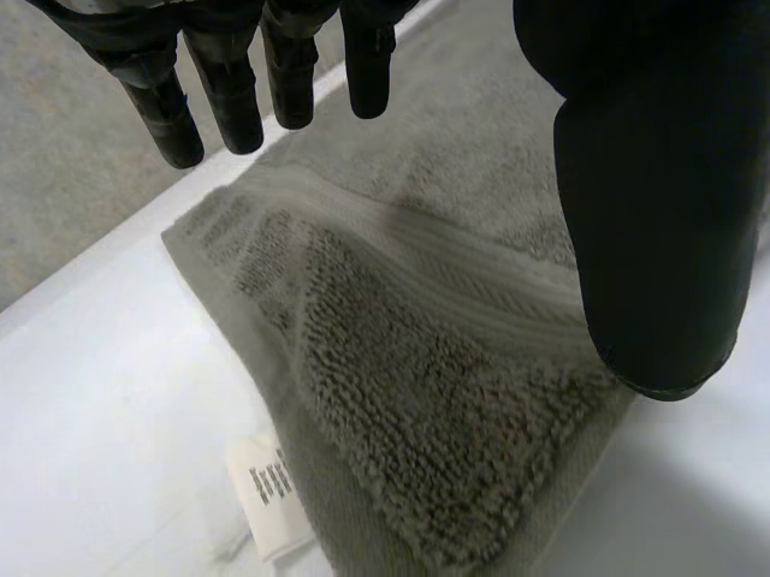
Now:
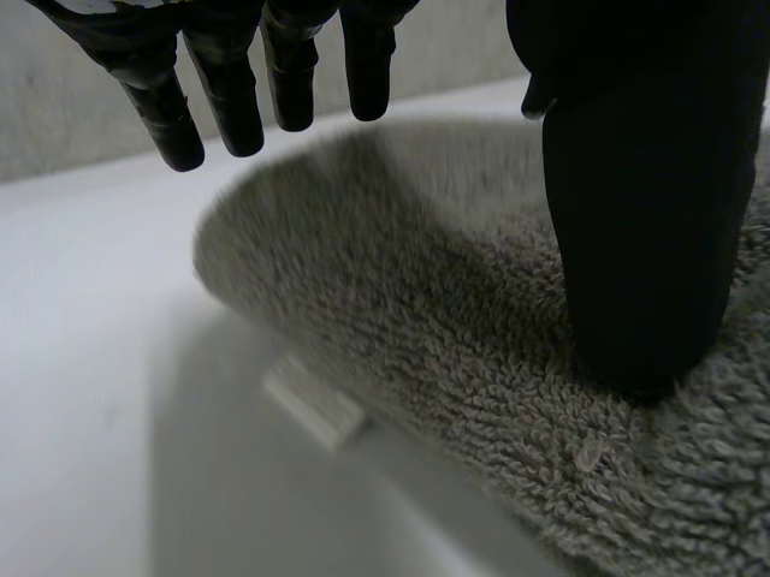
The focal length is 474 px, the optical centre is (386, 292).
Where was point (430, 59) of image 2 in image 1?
out of view
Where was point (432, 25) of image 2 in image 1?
out of view
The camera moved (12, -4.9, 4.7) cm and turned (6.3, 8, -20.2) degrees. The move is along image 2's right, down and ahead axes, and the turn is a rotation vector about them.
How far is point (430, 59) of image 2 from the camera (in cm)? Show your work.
Same point in image 1: out of view, so can't triangulate
Estimated depth ≈ 70.8 cm
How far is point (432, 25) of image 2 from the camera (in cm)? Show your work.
Same point in image 1: out of view, so can't triangulate
Estimated depth ≈ 68.8 cm
